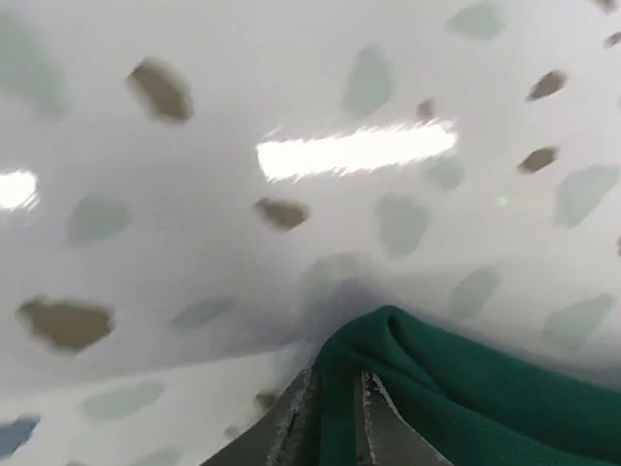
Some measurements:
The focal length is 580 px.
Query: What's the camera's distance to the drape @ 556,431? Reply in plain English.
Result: 0.189 metres from the camera.
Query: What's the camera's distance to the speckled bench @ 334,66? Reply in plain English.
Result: It's about 0.128 metres away.
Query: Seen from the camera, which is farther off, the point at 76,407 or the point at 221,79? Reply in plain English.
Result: Looks like the point at 76,407.
